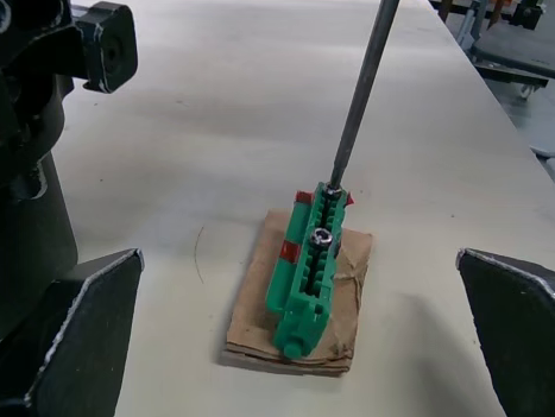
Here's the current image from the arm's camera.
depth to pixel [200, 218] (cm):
13.3
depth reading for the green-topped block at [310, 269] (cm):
9.8
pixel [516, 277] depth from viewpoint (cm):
8.0
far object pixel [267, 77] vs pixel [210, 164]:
pixel [267, 77]
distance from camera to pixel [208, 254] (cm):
12.2
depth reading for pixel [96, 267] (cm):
7.6
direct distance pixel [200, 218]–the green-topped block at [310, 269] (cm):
4.7
